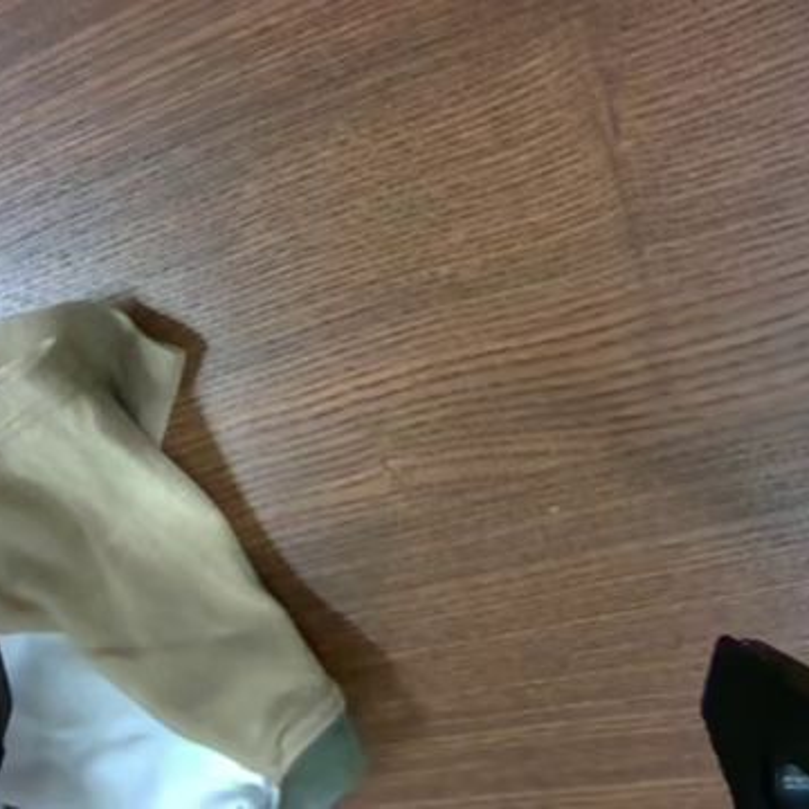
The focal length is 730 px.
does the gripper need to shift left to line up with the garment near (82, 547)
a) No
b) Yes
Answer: b
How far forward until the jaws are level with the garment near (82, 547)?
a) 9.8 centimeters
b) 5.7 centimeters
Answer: a
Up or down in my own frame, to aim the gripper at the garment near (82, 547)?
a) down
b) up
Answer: a
